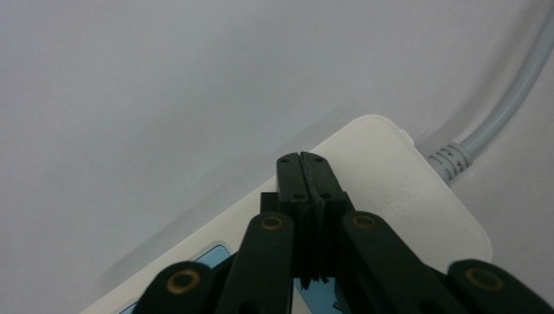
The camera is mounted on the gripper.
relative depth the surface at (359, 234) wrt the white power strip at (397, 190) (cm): -4.4
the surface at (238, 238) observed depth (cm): 11.5
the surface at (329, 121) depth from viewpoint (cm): 14.7
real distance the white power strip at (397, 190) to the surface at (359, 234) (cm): 5.2
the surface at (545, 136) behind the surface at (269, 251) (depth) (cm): 6.8
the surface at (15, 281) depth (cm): 16.1
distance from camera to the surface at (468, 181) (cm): 13.1
